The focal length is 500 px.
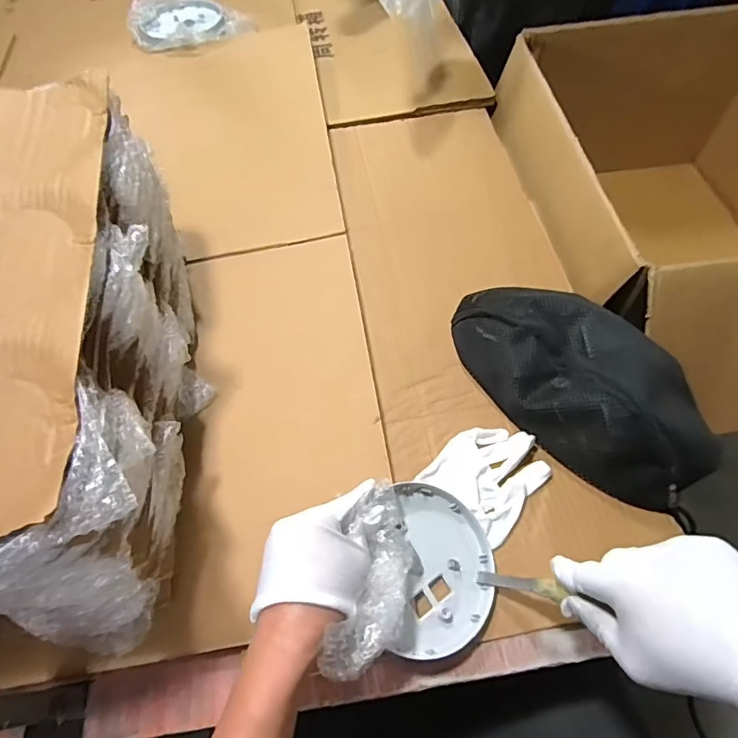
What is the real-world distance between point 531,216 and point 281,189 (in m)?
0.325

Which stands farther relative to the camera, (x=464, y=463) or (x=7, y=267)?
(x=464, y=463)

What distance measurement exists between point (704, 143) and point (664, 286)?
651 mm

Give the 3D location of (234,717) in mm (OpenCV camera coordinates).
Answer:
(-82, 212, 302)

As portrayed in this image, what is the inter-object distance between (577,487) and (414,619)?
198mm

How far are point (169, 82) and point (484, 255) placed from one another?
21.73 inches

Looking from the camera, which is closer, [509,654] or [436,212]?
[509,654]

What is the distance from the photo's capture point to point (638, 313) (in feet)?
1.767

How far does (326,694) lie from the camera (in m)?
0.401

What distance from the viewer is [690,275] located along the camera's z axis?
1.666 ft

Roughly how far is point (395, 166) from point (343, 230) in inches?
6.00

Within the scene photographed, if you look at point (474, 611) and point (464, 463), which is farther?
point (464, 463)

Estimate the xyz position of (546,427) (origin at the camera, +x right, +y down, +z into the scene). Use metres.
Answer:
(0.174, 0.058, 0.488)

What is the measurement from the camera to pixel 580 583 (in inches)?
13.42

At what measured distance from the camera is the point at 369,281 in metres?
0.600

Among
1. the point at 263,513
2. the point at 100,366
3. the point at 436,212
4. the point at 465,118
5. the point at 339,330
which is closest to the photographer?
the point at 100,366

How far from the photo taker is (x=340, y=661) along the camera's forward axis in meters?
0.343

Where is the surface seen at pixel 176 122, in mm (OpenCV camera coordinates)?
(-275, -352, 711)

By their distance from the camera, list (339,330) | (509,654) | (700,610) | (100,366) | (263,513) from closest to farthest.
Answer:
(700,610), (100,366), (509,654), (263,513), (339,330)

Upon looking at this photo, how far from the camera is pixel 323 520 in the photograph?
1.232ft

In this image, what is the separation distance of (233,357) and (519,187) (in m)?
0.434

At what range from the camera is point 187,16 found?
845 mm

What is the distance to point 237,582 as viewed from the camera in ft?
1.418
